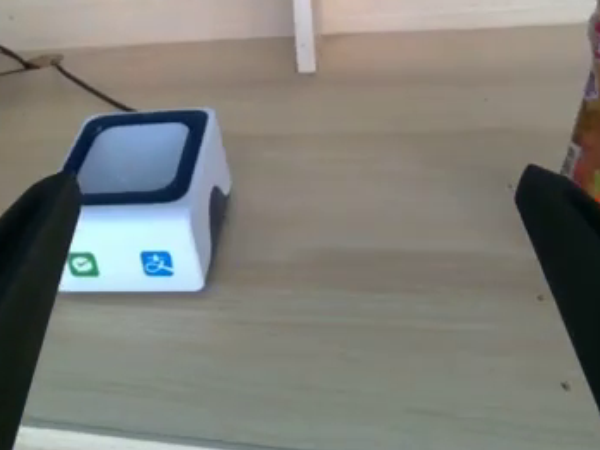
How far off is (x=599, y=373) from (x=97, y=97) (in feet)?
1.76

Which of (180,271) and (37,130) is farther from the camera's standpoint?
(37,130)

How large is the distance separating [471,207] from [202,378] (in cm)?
19.6

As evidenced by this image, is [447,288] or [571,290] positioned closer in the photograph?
[571,290]

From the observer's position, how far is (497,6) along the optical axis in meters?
0.59

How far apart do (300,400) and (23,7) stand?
64.3 cm

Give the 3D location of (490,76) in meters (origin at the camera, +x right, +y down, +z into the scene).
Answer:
(0.161, -0.126, 0.486)

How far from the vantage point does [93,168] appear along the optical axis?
31.5cm

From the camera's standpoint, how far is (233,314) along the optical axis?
0.31 m

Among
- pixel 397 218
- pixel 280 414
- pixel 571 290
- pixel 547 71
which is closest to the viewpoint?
pixel 571 290

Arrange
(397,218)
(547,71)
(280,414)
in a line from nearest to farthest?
(280,414), (397,218), (547,71)

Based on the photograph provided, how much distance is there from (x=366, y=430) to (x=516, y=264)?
13.2 cm

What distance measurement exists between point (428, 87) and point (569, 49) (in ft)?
0.46

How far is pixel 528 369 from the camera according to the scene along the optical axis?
0.27m

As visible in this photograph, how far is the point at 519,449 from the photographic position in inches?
9.64

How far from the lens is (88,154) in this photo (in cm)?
32.4

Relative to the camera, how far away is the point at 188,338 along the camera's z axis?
0.30 metres

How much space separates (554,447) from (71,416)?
0.22 m

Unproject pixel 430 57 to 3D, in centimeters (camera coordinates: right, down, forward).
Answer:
(12.0, -15.5, 52.7)

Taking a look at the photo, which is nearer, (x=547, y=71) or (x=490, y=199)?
(x=490, y=199)

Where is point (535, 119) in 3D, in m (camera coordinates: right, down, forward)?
(0.176, -0.079, 0.433)

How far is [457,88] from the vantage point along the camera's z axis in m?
0.48

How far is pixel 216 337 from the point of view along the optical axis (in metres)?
0.30
